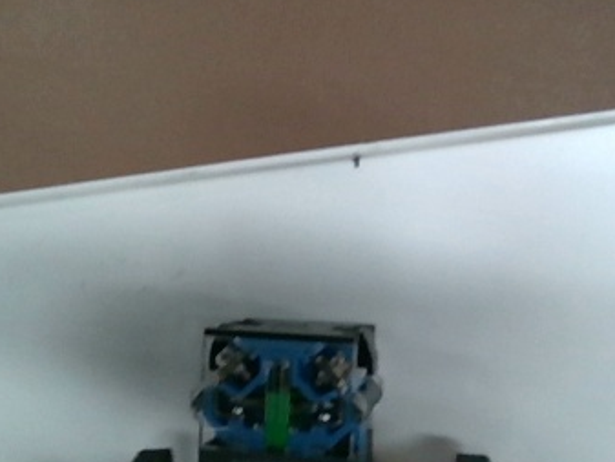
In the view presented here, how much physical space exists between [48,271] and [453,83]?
244 millimetres

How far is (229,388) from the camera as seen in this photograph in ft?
0.505

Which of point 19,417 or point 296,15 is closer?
point 19,417

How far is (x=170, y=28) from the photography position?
40.1cm

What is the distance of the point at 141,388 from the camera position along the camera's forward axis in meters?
0.190

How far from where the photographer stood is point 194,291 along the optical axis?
7.16 inches

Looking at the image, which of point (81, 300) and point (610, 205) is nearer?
point (610, 205)

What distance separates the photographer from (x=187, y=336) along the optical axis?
0.184 metres

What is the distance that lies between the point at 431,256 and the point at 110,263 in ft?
0.270

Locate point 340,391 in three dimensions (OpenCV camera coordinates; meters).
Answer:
(0.007, 0.033, 0.147)

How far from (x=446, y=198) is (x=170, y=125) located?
26.7cm

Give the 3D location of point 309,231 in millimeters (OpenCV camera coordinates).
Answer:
(1, 0, 173)

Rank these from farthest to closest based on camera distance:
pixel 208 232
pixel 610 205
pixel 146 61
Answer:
pixel 146 61 → pixel 208 232 → pixel 610 205

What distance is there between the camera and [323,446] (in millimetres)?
146

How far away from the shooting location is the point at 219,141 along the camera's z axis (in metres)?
0.397

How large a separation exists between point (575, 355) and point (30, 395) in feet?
0.474

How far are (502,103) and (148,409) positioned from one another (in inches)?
9.87

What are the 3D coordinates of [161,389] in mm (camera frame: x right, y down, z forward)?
(-38, 41, 188)

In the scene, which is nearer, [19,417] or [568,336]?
[568,336]

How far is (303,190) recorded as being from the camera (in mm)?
171

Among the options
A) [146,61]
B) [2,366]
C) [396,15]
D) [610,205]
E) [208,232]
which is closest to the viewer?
[610,205]

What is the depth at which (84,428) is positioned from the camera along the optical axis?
19.6cm

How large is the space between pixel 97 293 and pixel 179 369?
2.9cm
